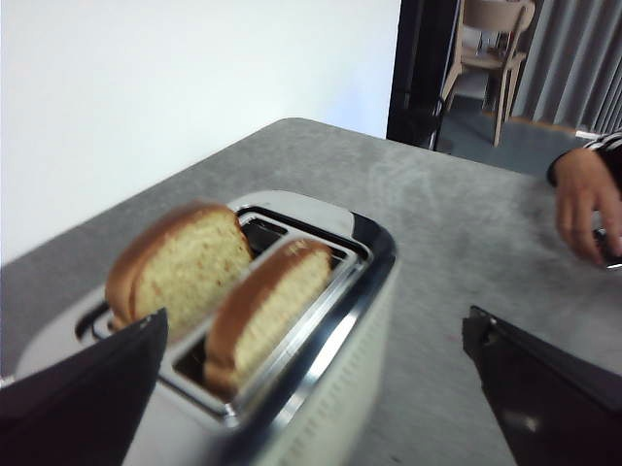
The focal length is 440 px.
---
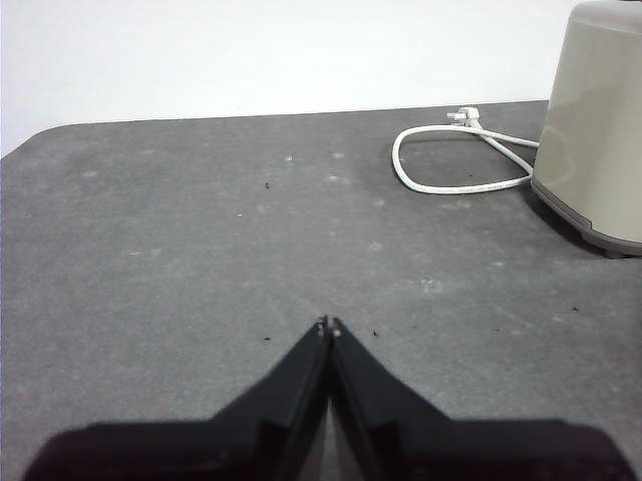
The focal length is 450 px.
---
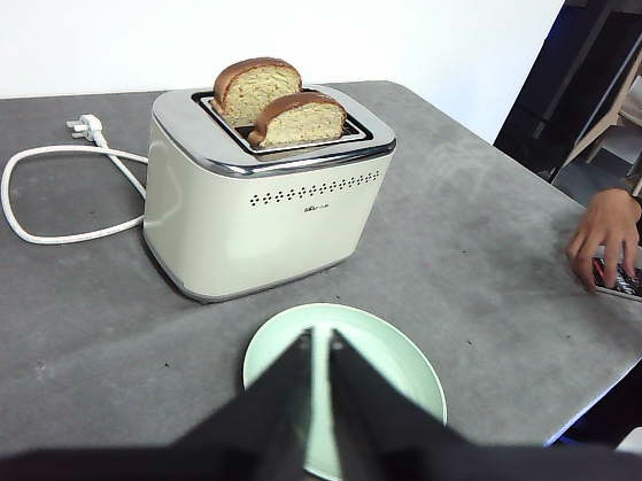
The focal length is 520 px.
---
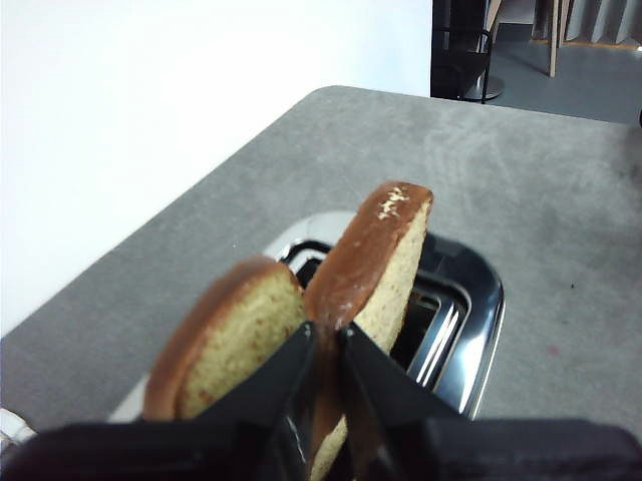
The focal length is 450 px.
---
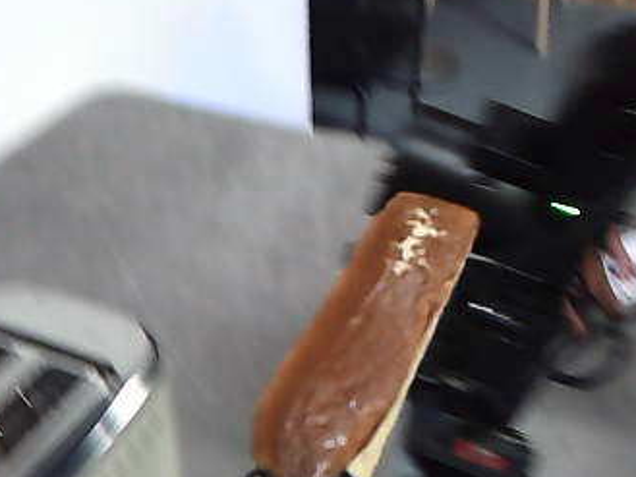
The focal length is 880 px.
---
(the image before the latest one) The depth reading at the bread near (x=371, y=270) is 13 cm.
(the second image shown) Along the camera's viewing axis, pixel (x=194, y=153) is 60 cm out.
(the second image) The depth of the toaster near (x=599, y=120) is 35 cm.
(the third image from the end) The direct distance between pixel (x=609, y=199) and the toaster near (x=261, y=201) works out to 61 cm.
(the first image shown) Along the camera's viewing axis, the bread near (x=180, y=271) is 28 cm out.
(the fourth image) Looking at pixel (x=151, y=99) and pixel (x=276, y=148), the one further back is pixel (x=276, y=148).
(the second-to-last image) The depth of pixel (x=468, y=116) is 78 cm.
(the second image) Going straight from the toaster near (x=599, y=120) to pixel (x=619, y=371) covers 19 cm.
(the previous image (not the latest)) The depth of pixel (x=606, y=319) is 45 cm.
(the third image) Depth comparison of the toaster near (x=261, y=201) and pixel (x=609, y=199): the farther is pixel (x=609, y=199).
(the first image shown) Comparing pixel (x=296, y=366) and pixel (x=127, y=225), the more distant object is pixel (x=127, y=225).
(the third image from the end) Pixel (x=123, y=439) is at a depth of 42 cm.
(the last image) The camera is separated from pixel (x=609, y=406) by 72 cm.
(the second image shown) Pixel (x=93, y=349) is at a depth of 30 cm.
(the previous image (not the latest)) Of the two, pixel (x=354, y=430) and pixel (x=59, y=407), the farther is pixel (x=59, y=407).
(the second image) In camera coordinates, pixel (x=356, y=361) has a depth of 10 cm.
